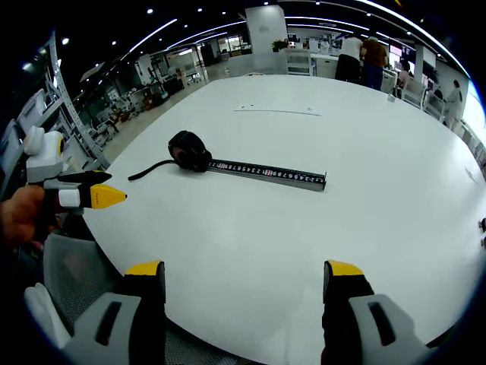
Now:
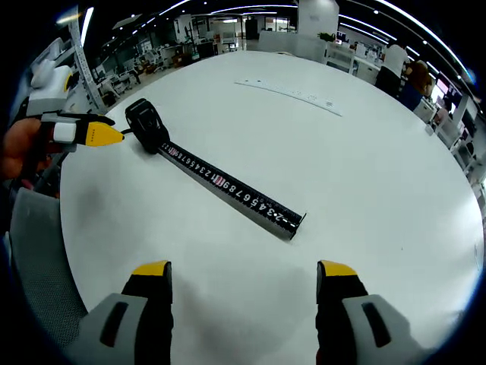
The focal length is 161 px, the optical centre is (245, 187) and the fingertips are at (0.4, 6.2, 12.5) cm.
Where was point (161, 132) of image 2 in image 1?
[206, 155]
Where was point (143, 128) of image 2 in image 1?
[195, 152]
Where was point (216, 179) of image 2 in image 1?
[266, 172]
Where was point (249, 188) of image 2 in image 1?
[289, 170]
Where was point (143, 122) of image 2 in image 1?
[194, 148]
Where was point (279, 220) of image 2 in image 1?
[313, 181]
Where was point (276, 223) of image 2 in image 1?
[313, 182]
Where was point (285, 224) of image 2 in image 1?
[318, 181]
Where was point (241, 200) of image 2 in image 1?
[288, 177]
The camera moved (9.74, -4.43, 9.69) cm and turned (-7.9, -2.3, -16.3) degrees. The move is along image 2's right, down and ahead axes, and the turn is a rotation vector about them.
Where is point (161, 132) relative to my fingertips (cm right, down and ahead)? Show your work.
Match in image 1: (206, 155)
Lens distortion: too large to triangulate
Depth by eye ≈ 22.2 cm
Right of the camera ≈ -13.5 cm
Down from the camera ≈ -8.8 cm
Offset = (right, down, depth) - fingertips = (-13.5, -8.8, 22.2) - (0.4, 6.2, 12.5) = (-13.9, -15.0, 9.7) cm
Between the fingers? no
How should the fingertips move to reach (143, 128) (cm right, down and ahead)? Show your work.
Match in image 1: (195, 152)
Lens distortion: too large to triangulate
Depth by eye ≈ 19.9 cm
Right of the camera ≈ -15.8 cm
Down from the camera ≈ -9.2 cm
Offset = (right, down, depth) - fingertips = (-15.8, -9.2, 19.9) - (0.4, 6.2, 12.5) = (-16.2, -15.4, 7.4) cm
Between the fingers? no
